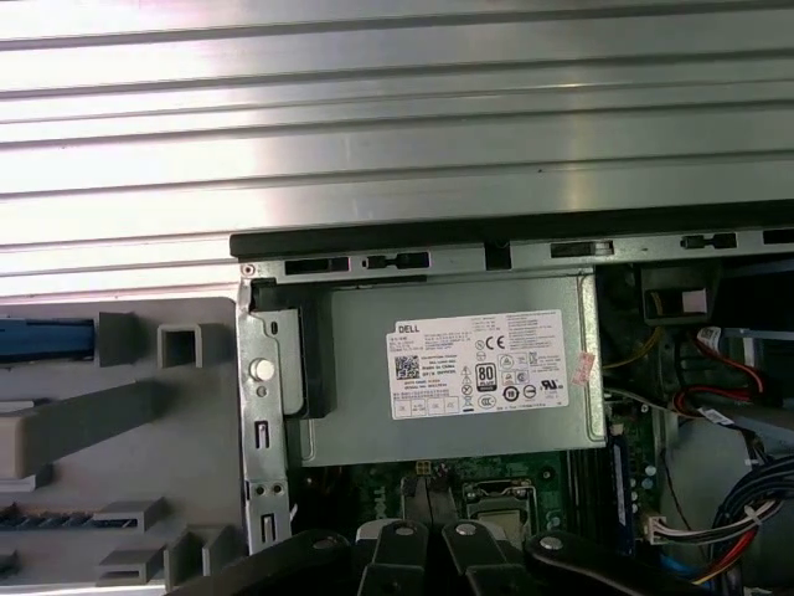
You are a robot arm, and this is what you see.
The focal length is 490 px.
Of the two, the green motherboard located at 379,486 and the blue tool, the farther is the green motherboard.
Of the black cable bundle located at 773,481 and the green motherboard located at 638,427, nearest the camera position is the black cable bundle.
